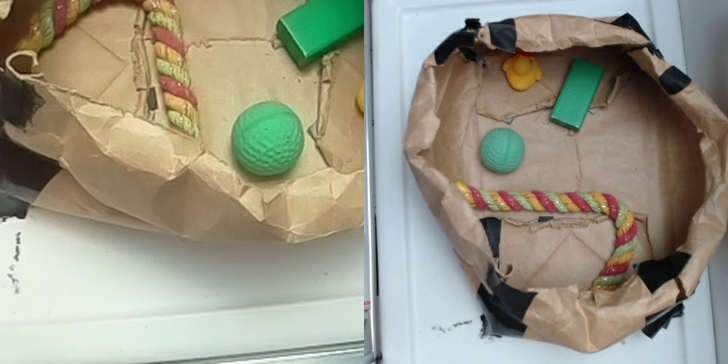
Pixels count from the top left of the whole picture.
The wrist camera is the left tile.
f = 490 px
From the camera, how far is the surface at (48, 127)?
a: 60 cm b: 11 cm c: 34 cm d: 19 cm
d: 19 cm
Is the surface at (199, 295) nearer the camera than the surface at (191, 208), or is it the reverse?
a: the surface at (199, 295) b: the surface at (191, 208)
b: the surface at (191, 208)
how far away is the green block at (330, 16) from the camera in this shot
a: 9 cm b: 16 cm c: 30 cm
c: 30 cm
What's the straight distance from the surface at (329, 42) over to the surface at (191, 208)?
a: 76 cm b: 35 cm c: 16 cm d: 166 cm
c: 16 cm
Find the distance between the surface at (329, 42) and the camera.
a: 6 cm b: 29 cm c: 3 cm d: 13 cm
b: 29 cm
